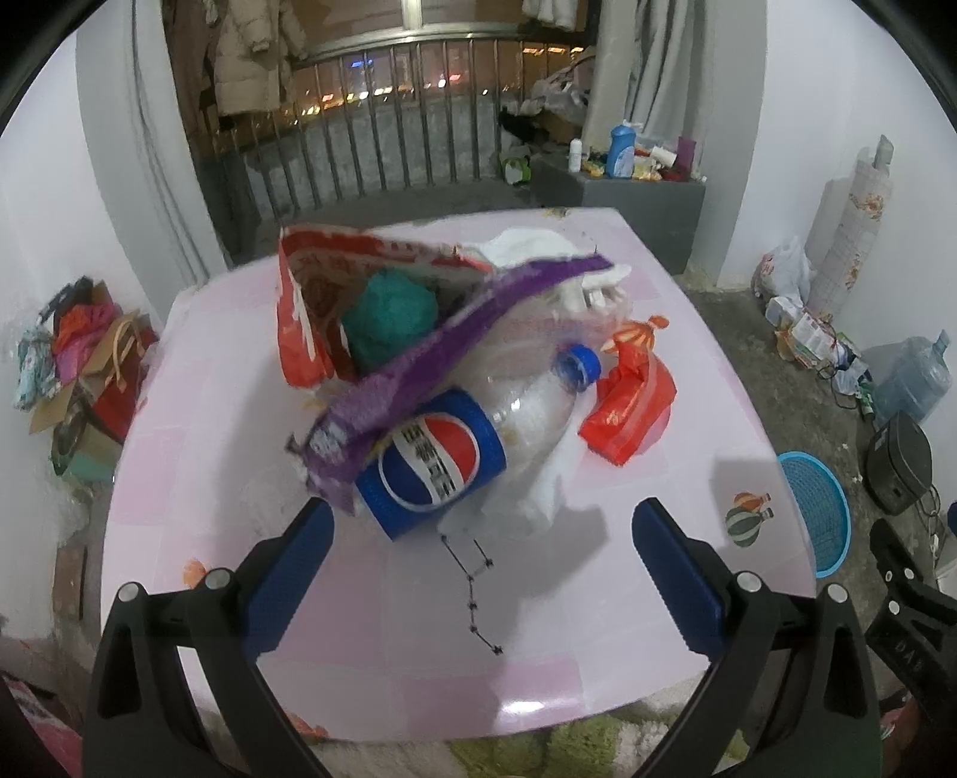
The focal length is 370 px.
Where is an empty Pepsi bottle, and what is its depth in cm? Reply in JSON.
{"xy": [454, 443], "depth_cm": 17.8}
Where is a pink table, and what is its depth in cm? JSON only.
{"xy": [371, 658], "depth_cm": 15.6}
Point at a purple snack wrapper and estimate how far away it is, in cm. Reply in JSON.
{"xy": [431, 365], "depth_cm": 13.7}
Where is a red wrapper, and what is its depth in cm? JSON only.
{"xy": [628, 401], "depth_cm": 22.0}
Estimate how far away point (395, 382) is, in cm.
13.2
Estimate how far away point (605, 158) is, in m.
0.92
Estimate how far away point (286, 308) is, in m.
0.17
